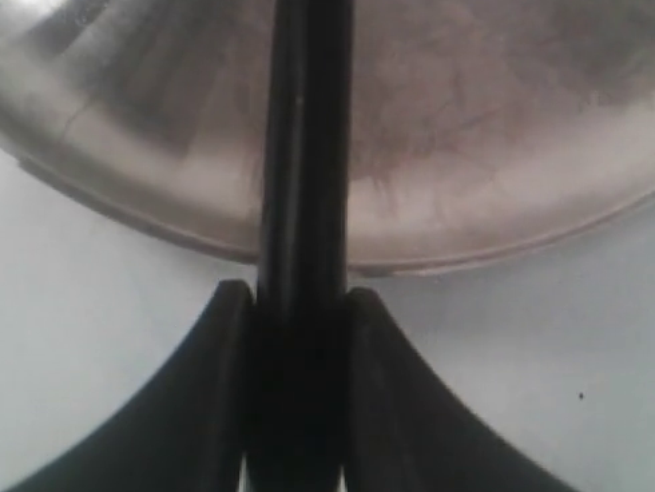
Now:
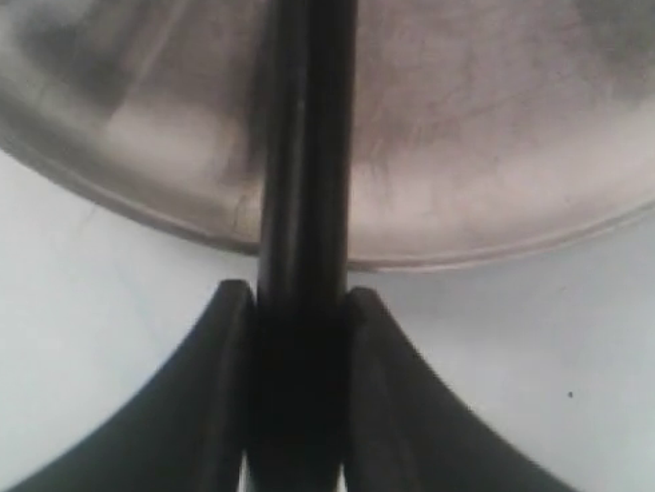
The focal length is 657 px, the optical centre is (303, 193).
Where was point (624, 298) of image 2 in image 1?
[633, 298]
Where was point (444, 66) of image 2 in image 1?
[434, 82]
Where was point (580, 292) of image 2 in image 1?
[588, 293]
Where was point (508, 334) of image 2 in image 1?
[519, 339]
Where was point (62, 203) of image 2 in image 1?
[88, 226]
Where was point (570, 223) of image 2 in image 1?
[567, 222]
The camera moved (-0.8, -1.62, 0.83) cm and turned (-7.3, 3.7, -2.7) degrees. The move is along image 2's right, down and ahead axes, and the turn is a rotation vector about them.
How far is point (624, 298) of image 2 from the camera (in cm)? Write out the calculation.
In image 1: (633, 298)
Lens distortion: small
Without the rotation = (633, 298) rotated by (7.3, -3.7, 2.7) degrees = (574, 225)
Parallax in y = 225 - 298 = -73 px
Pixels from centre = 225 - 193 = 32 px
Depth = (focal length * move down - pixels from centre * move ahead) / parallax = (657 * (-1.62) - 32 * 0.83) / (-73) = (-1064.34 - 26.56) / (-73) = -1090.9 / (-73) = 14.9 cm
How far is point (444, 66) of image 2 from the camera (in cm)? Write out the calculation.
In image 1: (434, 82)
Lens distortion: small
Without the rotation = (434, 82) rotated by (7.3, -3.7, 2.7) degrees = (401, 1)
Parallax in y = 1 - 66 = -65 px
Pixels from centre = 1 - 193 = -192 px
Depth = (focal length * move down - pixels from centre * move ahead) / parallax = (657 * (-1.62) - (-192) * 0.83) / (-65) = (-1064.34 - (-159.36)) / (-65) = -904.98 / (-65) = 13.9 cm
